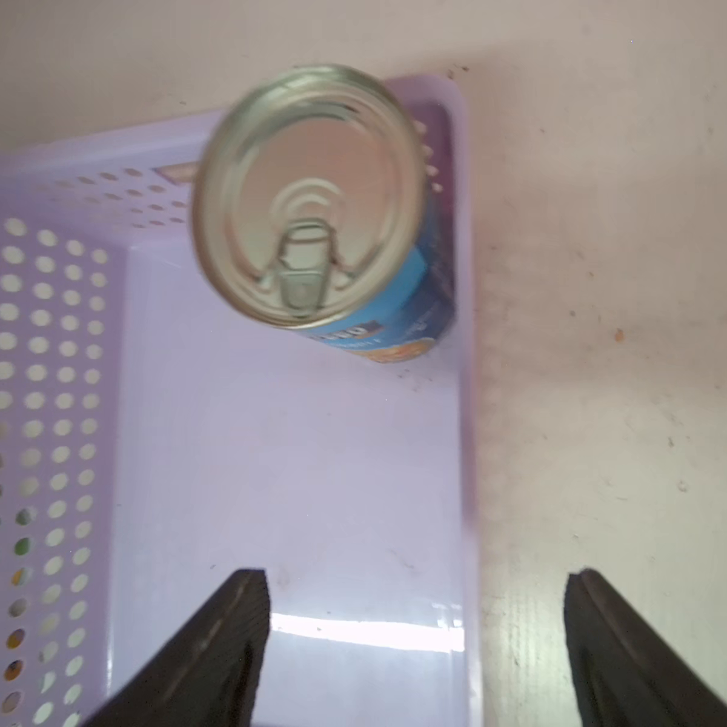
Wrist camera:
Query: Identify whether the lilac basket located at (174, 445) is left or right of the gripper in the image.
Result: left
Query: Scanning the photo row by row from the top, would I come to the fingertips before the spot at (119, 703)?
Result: yes
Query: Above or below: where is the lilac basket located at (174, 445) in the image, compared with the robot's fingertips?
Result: above
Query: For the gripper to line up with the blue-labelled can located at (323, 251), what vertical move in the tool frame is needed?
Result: 57 millimetres up
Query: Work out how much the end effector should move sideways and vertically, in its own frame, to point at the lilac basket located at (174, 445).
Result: 167 millimetres to the left, 79 millimetres down
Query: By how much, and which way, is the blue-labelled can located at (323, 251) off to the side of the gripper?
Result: 35 millimetres to the left
